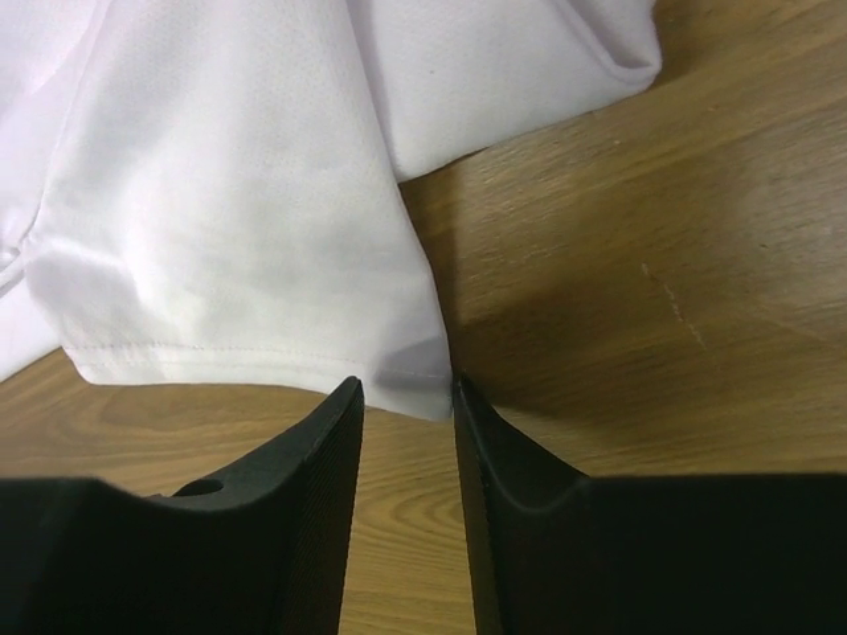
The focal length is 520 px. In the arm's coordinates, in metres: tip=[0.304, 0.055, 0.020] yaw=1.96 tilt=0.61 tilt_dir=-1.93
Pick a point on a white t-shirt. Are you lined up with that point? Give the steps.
White t-shirt: pixel (207, 155)
Spot straight below the gripper: (417, 376)
Error right in the image ≈ -0.061 m
Error up in the image ≈ 0.061 m
Image right, in the arm's axes = (cos(yaw), sin(yaw)) = (cos(1.96), sin(1.96)) = (-0.379, 0.925)
Image up, in the arm's axes = (-sin(yaw), cos(yaw)) = (-0.925, -0.379)
Move = error right * image right + error up * image up = -0.061 * (-0.379, 0.925) + 0.061 * (-0.925, -0.379) = (-0.033, -0.080) m
Goal = tip + move = (0.304, 0.055) + (-0.033, -0.080) = (0.271, -0.025) m
Length of the move = sqrt((-0.033)^2 + (-0.080)^2) = 0.087 m
Lined up (within 0.02 m)? 0.087 >= 0.02, so no
